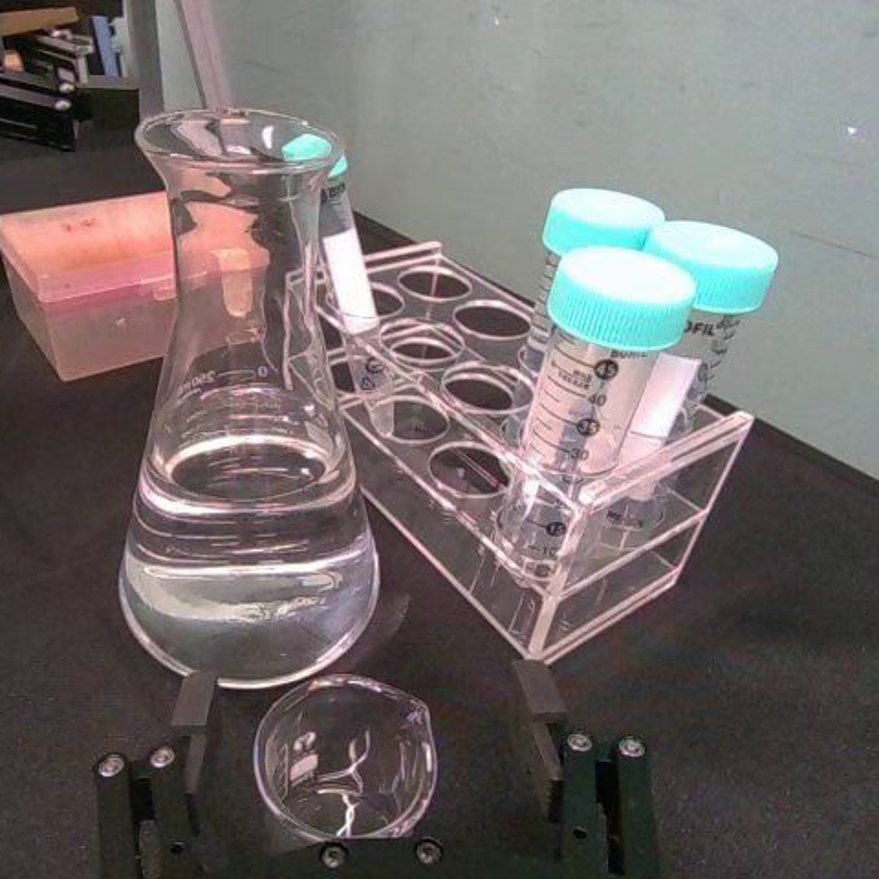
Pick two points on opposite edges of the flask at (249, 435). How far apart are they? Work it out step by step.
Physical size ≈ 15.8 cm
Edge pixels: (249, 112), (249, 687)
Size in pixels = 687 - 112 = 575 px
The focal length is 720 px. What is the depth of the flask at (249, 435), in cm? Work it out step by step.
Depth = focal length × physical size / size in pixels = 720 × 15.8 / 575 = 19.8 cm
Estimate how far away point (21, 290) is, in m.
0.349
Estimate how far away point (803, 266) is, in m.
0.648
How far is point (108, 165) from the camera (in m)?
0.598
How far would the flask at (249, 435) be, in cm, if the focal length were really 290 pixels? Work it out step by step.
Depth = focal length × physical size / size in pixels = 290 × 15.8 / 575 = 8.0 cm
